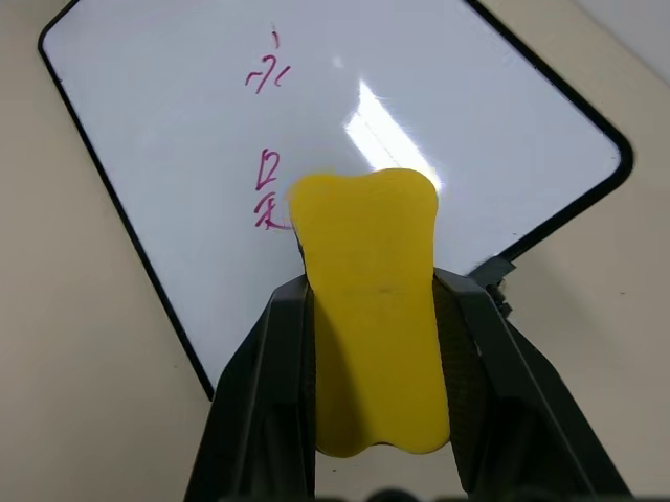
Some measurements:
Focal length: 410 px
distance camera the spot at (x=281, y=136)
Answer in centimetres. Looks like 20.1 centimetres.
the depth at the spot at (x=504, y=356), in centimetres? Close to 6.6 centimetres.
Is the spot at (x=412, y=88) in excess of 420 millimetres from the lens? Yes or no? no
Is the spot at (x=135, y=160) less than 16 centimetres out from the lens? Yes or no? no
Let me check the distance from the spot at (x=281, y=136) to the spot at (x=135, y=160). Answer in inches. Around 3.4 inches, point to point.
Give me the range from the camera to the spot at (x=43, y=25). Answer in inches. Maybe 10.6 inches.
